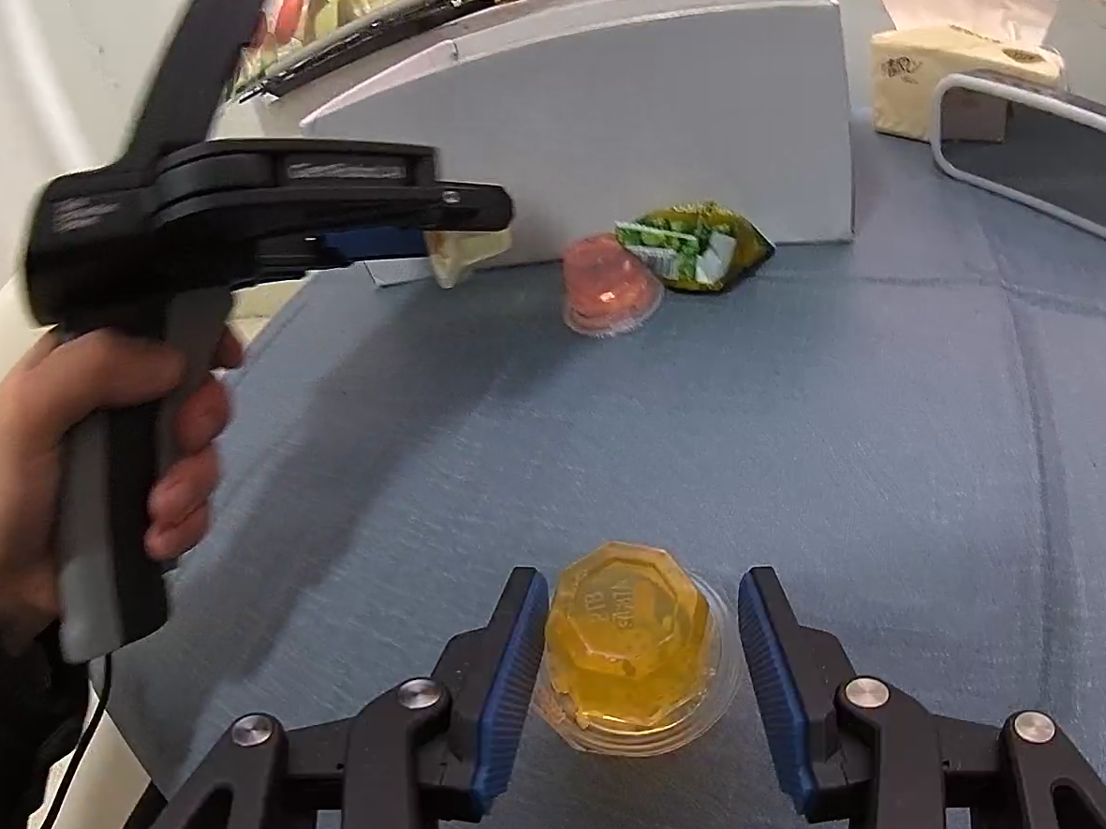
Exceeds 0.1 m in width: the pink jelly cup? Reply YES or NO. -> NO
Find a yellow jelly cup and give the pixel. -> (630, 654)
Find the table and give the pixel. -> (977, 443)
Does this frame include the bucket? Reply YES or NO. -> NO
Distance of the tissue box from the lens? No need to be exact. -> Approx. 0.27 m
